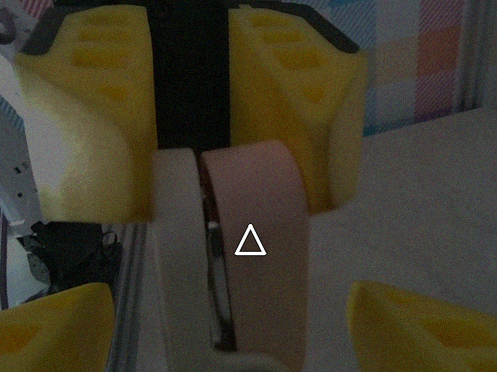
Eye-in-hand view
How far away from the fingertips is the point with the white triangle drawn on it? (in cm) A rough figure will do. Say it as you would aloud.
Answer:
four centimetres
